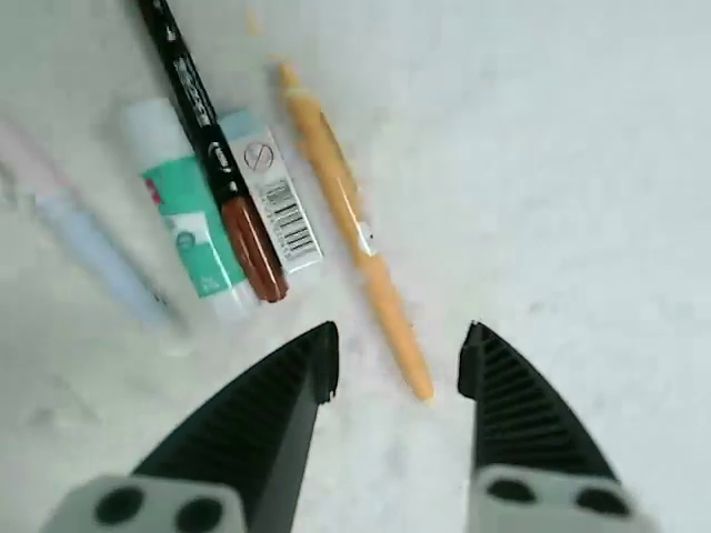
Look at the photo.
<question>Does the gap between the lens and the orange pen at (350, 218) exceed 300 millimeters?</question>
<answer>no</answer>
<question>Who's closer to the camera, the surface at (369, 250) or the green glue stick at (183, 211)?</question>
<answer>the green glue stick at (183, 211)</answer>
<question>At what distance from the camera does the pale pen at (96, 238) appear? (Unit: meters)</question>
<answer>0.207 meters</answer>
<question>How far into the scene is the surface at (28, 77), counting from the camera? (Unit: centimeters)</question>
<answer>19.9 centimeters</answer>
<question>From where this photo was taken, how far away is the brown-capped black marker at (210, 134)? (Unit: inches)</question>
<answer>7.8 inches</answer>
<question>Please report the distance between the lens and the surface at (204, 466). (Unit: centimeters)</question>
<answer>8.4 centimeters</answer>
